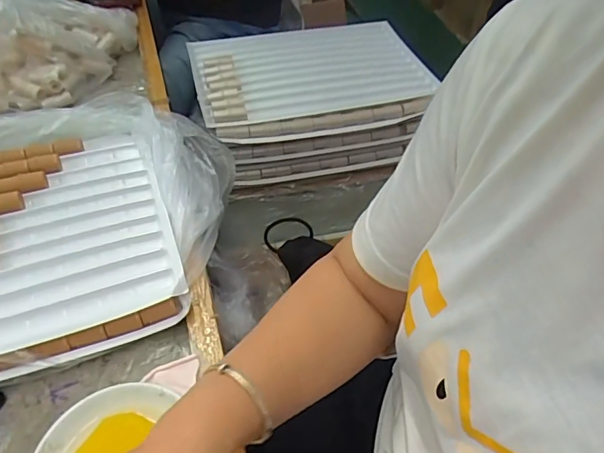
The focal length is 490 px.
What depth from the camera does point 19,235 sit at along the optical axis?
541mm

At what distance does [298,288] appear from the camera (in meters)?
0.397

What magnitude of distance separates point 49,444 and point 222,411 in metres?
0.194

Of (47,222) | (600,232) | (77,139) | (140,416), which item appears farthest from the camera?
(77,139)

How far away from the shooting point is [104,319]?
1.532 ft

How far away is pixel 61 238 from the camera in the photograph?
1.776 ft

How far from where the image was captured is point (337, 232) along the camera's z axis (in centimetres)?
109.4

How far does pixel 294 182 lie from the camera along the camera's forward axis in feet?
3.160

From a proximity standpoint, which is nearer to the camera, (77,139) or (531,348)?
(531,348)

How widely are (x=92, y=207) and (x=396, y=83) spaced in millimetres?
636

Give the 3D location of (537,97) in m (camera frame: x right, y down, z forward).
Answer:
(0.109, -0.060, 0.226)

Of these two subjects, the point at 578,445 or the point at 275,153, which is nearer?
the point at 578,445

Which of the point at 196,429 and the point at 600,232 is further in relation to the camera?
the point at 196,429

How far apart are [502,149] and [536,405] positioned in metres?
0.119

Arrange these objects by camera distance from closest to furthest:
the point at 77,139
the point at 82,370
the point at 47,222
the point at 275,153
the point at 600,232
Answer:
the point at 600,232 → the point at 82,370 → the point at 47,222 → the point at 77,139 → the point at 275,153

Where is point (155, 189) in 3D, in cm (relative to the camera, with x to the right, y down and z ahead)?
(-17.7, -4.5, 58.8)

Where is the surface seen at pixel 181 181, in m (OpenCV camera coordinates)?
(-0.142, -0.053, 0.577)

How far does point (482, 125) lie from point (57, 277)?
0.440 m

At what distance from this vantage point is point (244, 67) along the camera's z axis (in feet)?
3.189

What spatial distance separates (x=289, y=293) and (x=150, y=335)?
173 mm

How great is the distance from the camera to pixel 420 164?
29.5 cm

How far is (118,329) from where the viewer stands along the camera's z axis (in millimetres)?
475

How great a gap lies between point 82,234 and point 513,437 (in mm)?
476
